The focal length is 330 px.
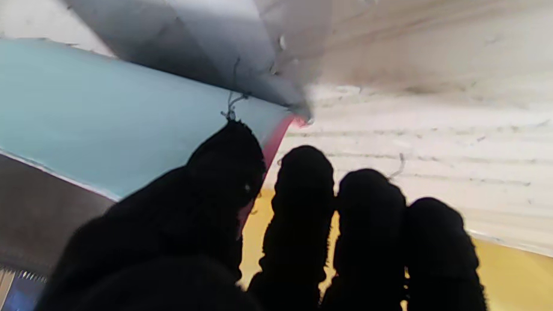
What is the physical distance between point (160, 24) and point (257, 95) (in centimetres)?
7.0

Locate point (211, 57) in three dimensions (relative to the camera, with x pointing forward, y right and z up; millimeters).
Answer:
(180, -36, 53)

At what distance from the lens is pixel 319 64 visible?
162mm

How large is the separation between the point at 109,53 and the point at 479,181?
0.902ft

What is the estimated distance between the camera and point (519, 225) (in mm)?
343

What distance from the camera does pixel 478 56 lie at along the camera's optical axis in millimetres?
129

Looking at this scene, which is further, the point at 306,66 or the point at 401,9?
the point at 306,66

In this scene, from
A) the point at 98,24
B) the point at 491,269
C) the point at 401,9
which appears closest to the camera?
the point at 401,9

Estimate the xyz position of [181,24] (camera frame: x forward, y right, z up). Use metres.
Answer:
(0.159, -0.046, 0.063)

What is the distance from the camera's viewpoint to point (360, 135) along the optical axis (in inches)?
8.99

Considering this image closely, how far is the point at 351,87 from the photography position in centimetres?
17.3

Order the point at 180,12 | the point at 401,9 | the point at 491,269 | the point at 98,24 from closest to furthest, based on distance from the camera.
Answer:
the point at 401,9, the point at 180,12, the point at 98,24, the point at 491,269

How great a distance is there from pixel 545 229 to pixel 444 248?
30.8cm

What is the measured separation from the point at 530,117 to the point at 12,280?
0.930 m

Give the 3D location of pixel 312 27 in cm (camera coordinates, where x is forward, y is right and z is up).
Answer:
(13.8, 1.4, 5.1)

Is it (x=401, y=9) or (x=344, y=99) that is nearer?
(x=401, y=9)

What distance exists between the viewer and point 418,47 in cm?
13.3

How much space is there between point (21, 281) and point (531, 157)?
89.8 centimetres

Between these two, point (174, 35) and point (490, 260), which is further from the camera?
point (490, 260)

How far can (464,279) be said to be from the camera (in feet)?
0.341

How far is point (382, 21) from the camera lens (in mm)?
125

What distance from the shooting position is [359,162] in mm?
286

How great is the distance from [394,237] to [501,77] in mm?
79
